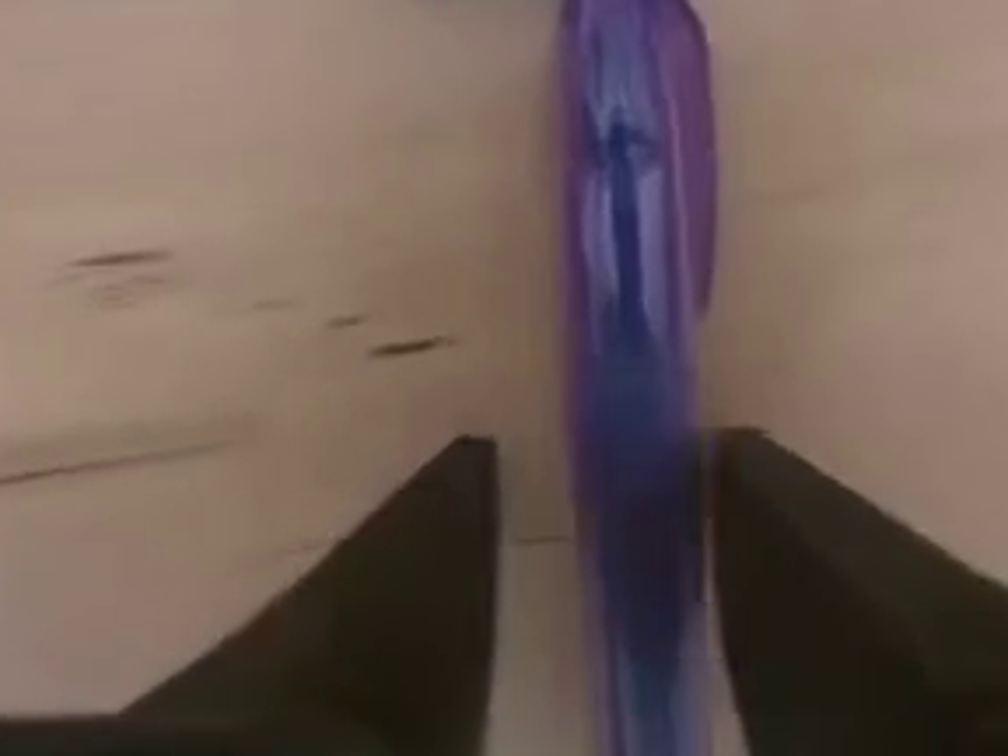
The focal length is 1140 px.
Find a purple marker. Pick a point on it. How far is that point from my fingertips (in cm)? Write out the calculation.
Where the fingertips would meet: at (611, 481), depth: about 10.9 cm
Purple marker: at (631, 36), depth: about 9.6 cm
Ahead = object depth - fingertip depth = 9.6 - 10.9 = -1.3 cm
Right of the fingertips: about 0.0 cm
Down from the fingertips: about -4.0 cm
Distance = sqrt(ahead^2 + right^2 + down^2) = sqrt((-1.3)^2 + 0.0^2 + (-4.0)^2) = 4.2 cm
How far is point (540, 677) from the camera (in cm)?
11.0
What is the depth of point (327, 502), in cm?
11.0
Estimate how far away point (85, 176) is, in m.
0.11
